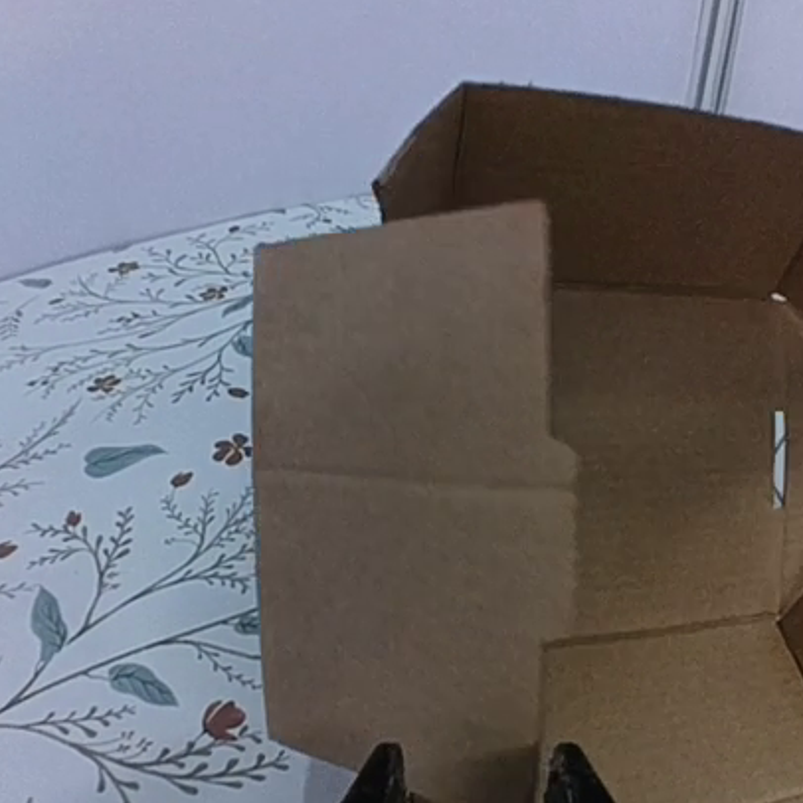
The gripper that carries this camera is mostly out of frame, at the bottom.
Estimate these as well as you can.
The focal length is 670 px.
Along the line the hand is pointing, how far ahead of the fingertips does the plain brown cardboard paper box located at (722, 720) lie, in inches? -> Close to 2.2 in.
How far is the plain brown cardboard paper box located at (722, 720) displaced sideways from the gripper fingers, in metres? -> I'd say 0.068 m right.
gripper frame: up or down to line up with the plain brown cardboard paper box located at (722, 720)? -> It's down in the gripper's frame.
